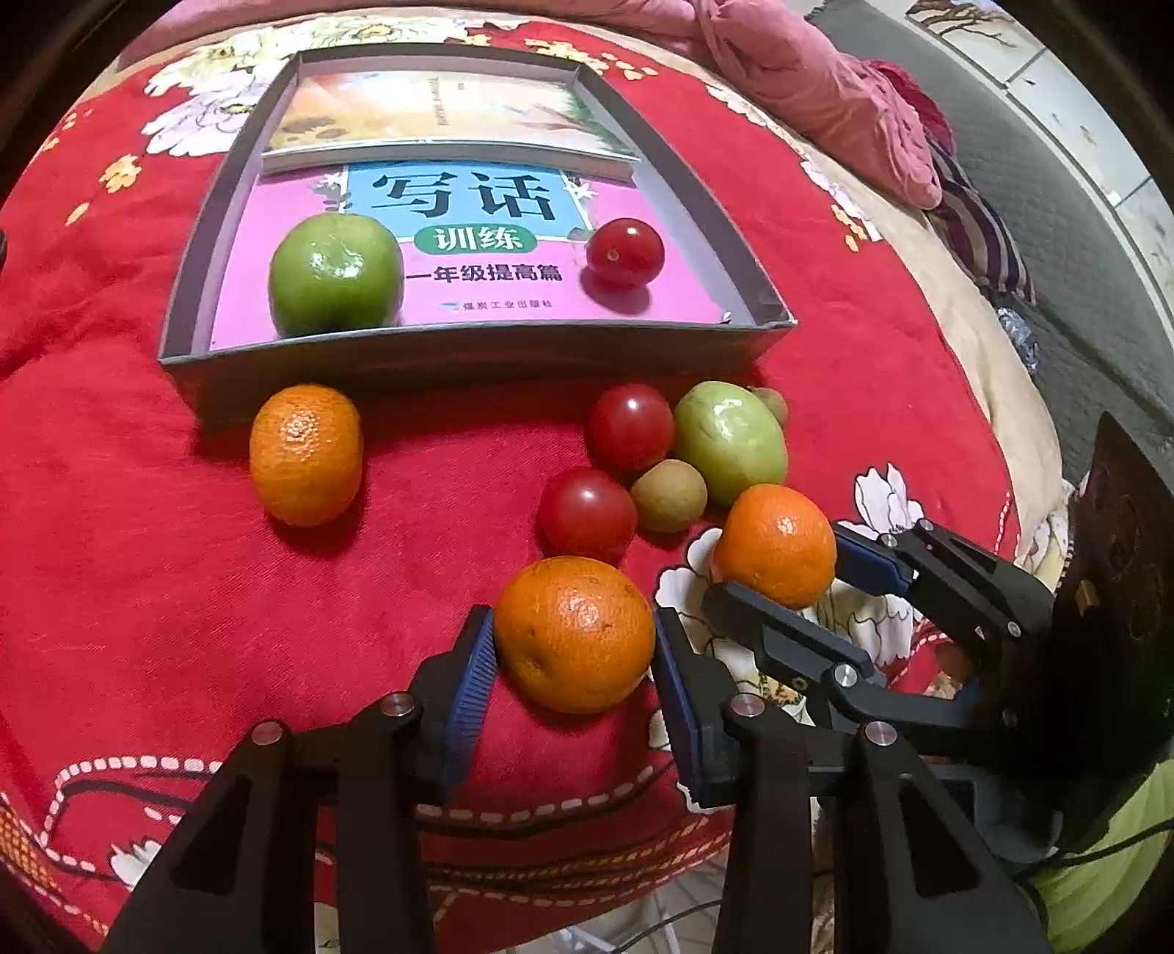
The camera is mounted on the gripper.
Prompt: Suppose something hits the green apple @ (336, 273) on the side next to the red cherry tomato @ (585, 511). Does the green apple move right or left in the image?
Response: left

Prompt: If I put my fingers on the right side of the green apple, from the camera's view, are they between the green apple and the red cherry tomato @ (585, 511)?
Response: yes

